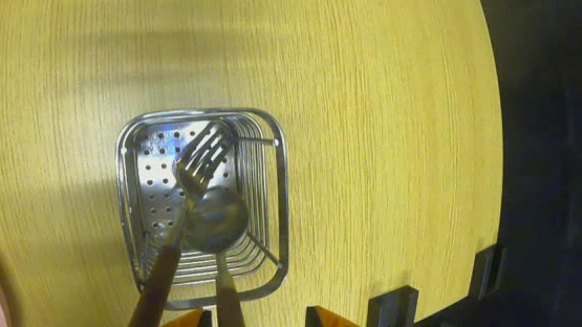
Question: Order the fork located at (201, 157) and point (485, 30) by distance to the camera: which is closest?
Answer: The fork located at (201, 157).

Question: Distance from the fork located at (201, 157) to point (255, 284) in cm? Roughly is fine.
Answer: 13 centimeters.

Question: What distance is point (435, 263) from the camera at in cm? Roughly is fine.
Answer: 38 centimeters.

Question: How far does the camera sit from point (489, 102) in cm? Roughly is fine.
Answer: 41 centimeters.

